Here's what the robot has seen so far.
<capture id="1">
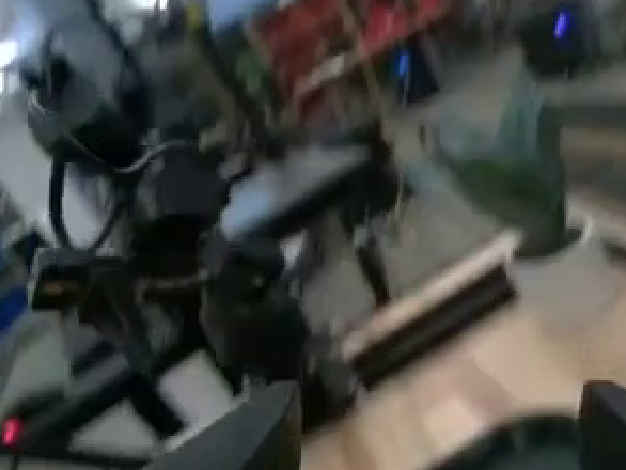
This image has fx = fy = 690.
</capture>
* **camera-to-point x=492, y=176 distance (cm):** 64.5
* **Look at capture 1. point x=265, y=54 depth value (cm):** 518.4
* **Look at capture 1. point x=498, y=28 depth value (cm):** 548.8
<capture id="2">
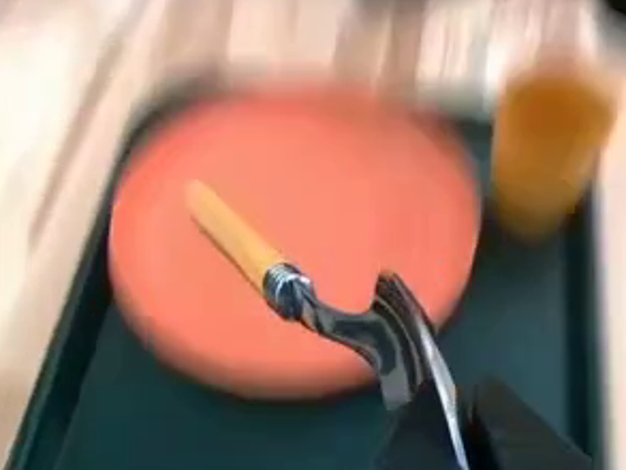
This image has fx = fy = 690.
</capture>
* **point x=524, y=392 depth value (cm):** 42.7
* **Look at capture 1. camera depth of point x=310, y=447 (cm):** 74.6
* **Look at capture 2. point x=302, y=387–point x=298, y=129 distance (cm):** 22.1
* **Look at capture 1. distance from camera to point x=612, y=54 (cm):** 577.5
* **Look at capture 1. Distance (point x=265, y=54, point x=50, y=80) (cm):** 482.4
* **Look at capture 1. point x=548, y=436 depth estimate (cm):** 53.0
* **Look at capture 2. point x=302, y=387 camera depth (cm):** 41.1
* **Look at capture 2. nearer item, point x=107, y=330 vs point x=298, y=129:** point x=107, y=330
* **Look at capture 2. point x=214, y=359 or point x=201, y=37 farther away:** point x=201, y=37
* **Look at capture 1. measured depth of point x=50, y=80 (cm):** 51.2
